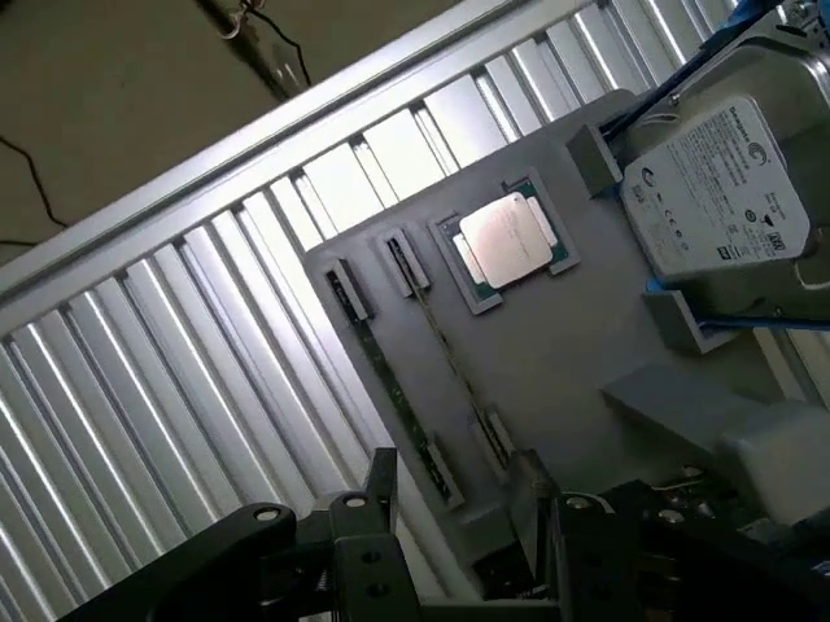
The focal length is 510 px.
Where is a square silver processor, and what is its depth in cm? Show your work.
Pixel: (509, 241)
Endpoints: (465, 261), (546, 220)
Size in pixels = √((546 - 465)² + (261 - 220)²) = 91 px
Physical size ≈ 4.8 cm
Depth = focal length · physical size / size in pixels = 510 · 4.8 / 91 = 26.9 cm
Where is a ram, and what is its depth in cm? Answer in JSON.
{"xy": [396, 398], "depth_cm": 28.1}
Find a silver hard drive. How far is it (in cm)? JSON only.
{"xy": [717, 196], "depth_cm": 19.6}
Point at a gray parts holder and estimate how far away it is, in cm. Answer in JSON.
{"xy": [558, 377], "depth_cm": 28.4}
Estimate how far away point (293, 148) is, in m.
0.30
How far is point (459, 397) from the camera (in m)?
0.29
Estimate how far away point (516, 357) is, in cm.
28.4
